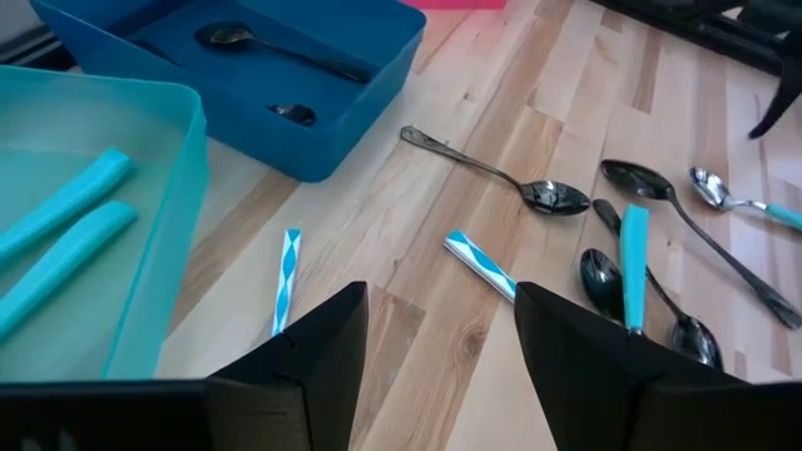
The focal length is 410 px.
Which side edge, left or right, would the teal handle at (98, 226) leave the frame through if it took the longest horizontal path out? Right
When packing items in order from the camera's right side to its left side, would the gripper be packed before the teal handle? Yes
